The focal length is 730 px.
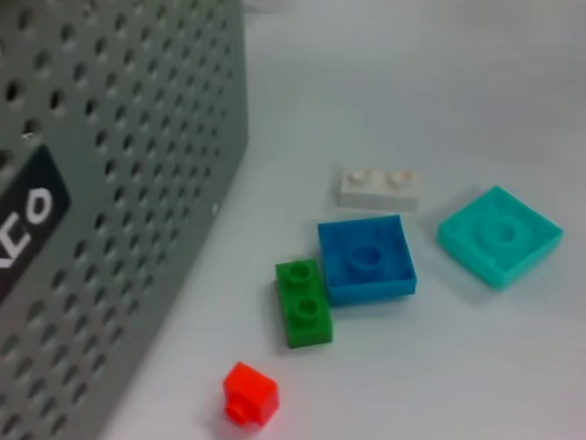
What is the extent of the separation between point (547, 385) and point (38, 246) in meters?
0.168

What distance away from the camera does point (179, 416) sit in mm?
240

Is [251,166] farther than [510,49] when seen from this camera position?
No

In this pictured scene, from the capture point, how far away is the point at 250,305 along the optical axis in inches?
10.54

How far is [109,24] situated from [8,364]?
0.274 ft

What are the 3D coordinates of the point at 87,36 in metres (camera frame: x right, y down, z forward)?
(-0.047, -0.042, 0.166)

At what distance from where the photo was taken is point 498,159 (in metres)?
0.311

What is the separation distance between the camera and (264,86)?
350 mm

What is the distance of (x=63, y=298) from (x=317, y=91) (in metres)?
0.196

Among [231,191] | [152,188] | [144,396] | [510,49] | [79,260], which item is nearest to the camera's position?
[79,260]

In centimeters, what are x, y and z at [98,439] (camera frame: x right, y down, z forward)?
(-6.3, 7.2, 23.5)

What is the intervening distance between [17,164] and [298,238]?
0.492 feet

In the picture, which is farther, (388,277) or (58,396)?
(388,277)

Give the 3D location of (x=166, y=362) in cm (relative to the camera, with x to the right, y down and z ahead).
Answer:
(-4.4, 5.0, 25.3)

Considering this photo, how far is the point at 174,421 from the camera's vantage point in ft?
0.783

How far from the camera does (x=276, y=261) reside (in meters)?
0.281

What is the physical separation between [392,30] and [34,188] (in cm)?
25.6

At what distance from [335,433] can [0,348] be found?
115 millimetres

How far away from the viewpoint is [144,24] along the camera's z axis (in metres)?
0.191

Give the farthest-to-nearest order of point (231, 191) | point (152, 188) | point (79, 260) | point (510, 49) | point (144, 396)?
point (510, 49), point (231, 191), point (144, 396), point (152, 188), point (79, 260)

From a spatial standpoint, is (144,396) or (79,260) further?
(144,396)

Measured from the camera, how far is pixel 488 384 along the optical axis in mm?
244

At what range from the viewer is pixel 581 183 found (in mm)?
300
